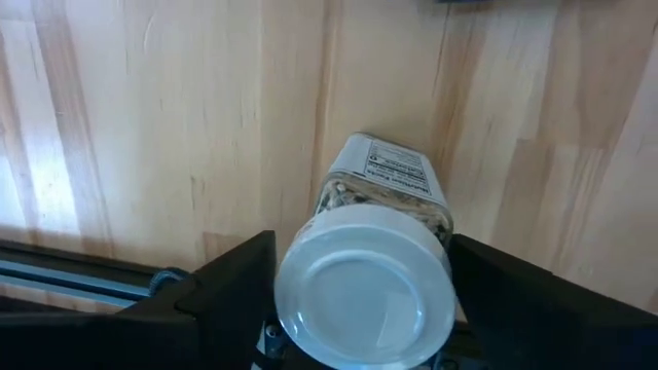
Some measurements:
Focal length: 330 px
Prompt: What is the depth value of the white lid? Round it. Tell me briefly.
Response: Approximately 8 centimeters.

